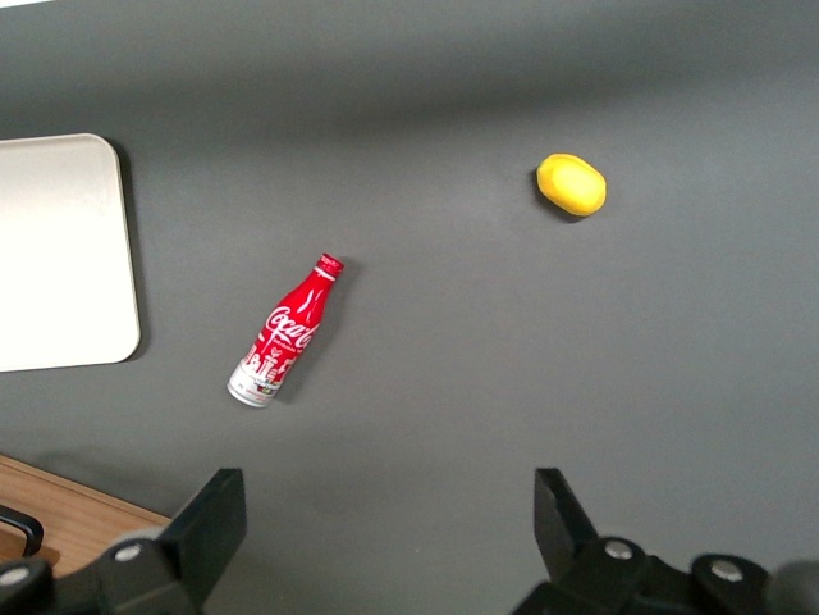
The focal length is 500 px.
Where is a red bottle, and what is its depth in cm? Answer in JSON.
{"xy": [294, 320], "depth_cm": 54.7}
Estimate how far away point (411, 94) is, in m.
0.569
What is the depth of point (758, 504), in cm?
60.3
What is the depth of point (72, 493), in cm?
58.6
